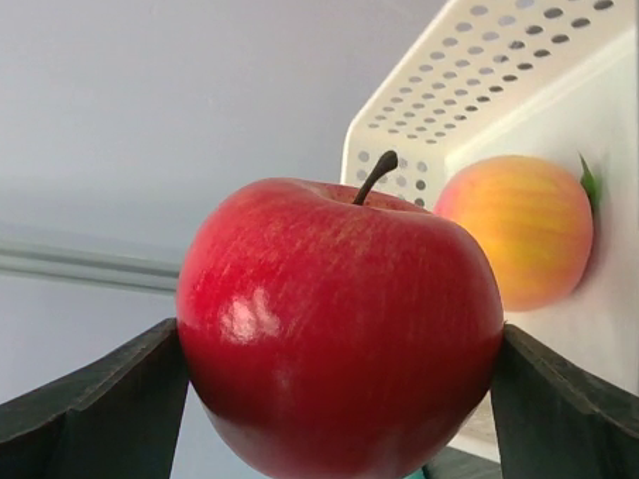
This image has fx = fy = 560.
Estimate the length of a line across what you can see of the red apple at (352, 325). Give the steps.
Actual size ≈ 6.9 cm
Edges: (189, 361), (498, 294)
Size in the image = sqrt((498 - 189)^2 + (361 - 294)^2) = 316 px
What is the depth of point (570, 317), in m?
0.27
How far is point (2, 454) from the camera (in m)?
0.07
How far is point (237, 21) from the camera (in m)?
0.39
